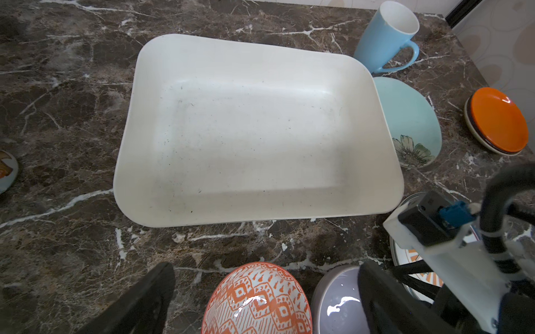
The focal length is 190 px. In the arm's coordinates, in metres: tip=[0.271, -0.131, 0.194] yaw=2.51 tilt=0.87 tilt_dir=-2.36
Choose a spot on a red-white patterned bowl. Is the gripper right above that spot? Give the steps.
Red-white patterned bowl: at (259, 303)
Going straight down, the gripper lands at: (240, 258)
Gap right in the image ≈ 0.027 m
Gap up in the image ≈ -0.050 m
Image right, in the arm's axes = (cos(yaw), sin(yaw)) = (cos(2.51), sin(2.51)) = (-0.807, 0.590)
Image up, in the arm's axes = (-sin(yaw), cos(yaw)) = (-0.590, -0.807)
Move = gap right * image right + gap up * image up = 0.027 * (-0.807, 0.590) + (-0.050) * (-0.590, -0.807) = (0.008, 0.056) m
New position = tip + move = (0.271, -0.131) + (0.008, 0.056) = (0.279, -0.075) m
Distance to move = sqrt(0.008^2 + 0.056^2) = 0.057 m
Lined up (within 0.02 m)? 0.057 >= 0.02, so no
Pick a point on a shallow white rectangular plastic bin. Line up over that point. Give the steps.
Shallow white rectangular plastic bin: at (257, 136)
Going straight down, the gripper lands at: (240, 258)
Gap right in the image ≈ 0.022 m
Gap up in the image ≈ 0.182 m
Image right, in the arm's axes = (cos(yaw), sin(yaw)) = (cos(2.51), sin(2.51)) = (-0.807, 0.590)
Image up, in the arm's axes = (-sin(yaw), cos(yaw)) = (-0.590, -0.807)
Move = gap right * image right + gap up * image up = 0.022 * (-0.807, 0.590) + 0.182 * (-0.590, -0.807) = (-0.125, -0.134) m
New position = tip + move = (0.271, -0.131) + (-0.125, -0.134) = (0.146, -0.265) m
Distance to move = sqrt((-0.125)^2 + (-0.134)^2) = 0.183 m
Lined up before the move (within 0.02 m)? 0.183 >= 0.02, so no
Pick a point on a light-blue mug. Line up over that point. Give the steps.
Light-blue mug: at (391, 30)
Going straight down, the gripper lands at: (240, 258)
Gap right in the image ≈ 0.250 m
Gap up in the image ≈ 0.350 m
Image right, in the arm's axes = (cos(yaw), sin(yaw)) = (cos(2.51), sin(2.51)) = (-0.807, 0.590)
Image up, in the arm's axes = (-sin(yaw), cos(yaw)) = (-0.590, -0.807)
Move = gap right * image right + gap up * image up = 0.250 * (-0.807, 0.590) + 0.350 * (-0.590, -0.807) = (-0.408, -0.135) m
New position = tip + move = (0.271, -0.131) + (-0.408, -0.135) = (-0.137, -0.266) m
Distance to move = sqrt((-0.408)^2 + (-0.135)^2) = 0.430 m
Lined up before the move (within 0.02 m)? 0.430 >= 0.02, so no
